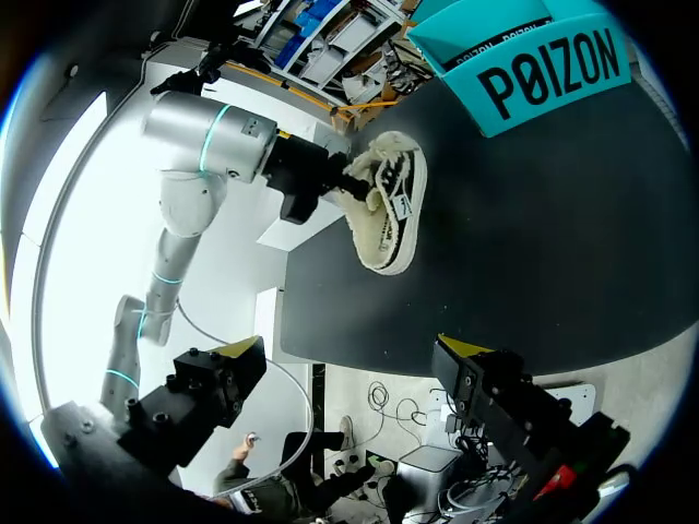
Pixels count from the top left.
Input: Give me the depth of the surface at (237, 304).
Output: Estimated at 1494 millimeters.
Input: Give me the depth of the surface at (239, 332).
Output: Estimated at 1464 millimeters.
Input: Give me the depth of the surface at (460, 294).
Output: Estimated at 315 millimeters.
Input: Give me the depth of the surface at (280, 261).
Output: Estimated at 1748 millimeters.
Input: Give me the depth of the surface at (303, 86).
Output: Estimated at 1900 millimeters.
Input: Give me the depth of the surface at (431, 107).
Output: Estimated at 436 millimeters.
